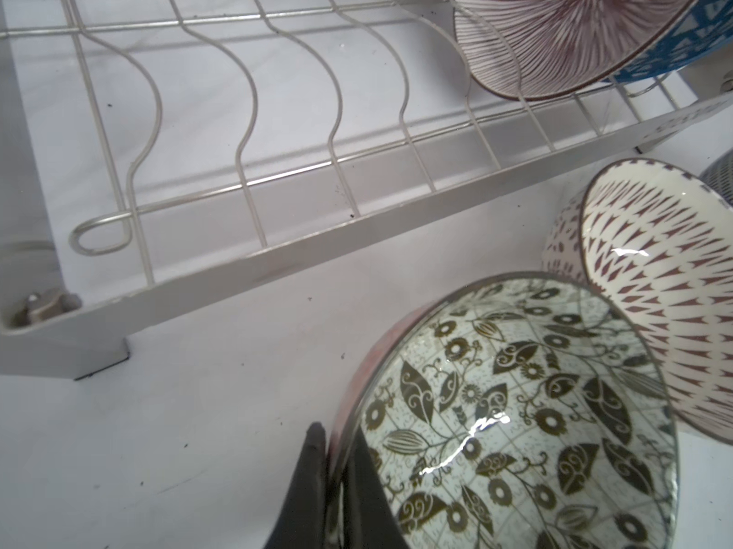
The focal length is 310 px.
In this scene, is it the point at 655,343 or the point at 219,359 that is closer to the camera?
the point at 219,359

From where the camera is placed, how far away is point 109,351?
0.339 feet

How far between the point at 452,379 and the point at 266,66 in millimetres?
182

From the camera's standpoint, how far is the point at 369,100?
0.604 ft

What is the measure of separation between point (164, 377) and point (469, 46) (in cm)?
23.1

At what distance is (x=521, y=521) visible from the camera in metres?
0.131

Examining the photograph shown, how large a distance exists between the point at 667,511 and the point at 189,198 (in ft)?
0.682

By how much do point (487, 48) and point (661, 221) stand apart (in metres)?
0.130

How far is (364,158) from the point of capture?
0.173 m

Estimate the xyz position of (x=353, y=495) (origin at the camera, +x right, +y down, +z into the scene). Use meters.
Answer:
(-0.003, 0.045, 0.069)

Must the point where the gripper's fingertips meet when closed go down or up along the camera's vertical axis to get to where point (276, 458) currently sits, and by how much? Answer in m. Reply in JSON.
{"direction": "down", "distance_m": 0.023}

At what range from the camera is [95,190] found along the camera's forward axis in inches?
5.06

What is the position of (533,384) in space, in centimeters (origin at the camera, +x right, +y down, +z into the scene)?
(6.7, 4.1, 13.4)

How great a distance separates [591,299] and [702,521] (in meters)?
0.171

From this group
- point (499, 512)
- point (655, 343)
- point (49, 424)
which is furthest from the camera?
point (655, 343)

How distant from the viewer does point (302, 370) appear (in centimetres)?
13.9

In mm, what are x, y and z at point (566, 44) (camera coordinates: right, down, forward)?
(111, -121, 182)

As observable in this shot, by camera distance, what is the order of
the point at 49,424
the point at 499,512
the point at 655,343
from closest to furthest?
the point at 49,424, the point at 499,512, the point at 655,343

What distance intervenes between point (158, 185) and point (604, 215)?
0.755ft

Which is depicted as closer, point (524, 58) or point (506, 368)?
point (506, 368)

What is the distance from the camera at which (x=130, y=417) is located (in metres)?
0.115

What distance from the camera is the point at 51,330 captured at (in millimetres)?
69

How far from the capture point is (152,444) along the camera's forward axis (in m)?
0.115

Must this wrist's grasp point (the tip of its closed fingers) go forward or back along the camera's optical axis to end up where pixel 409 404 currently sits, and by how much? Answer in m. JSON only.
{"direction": "forward", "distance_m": 0.037}

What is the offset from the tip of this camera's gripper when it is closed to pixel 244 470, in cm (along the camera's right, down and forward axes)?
(-3.9, 2.6, 2.8)

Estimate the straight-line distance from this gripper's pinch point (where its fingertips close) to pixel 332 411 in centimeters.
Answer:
4.5

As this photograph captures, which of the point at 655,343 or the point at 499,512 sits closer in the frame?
the point at 499,512
